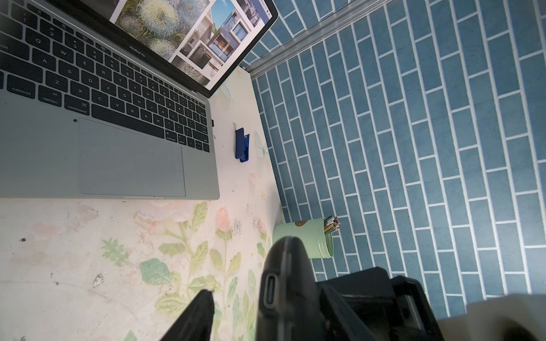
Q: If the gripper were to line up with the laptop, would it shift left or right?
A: Left.
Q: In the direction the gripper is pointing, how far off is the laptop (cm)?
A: Around 24.2 centimeters.
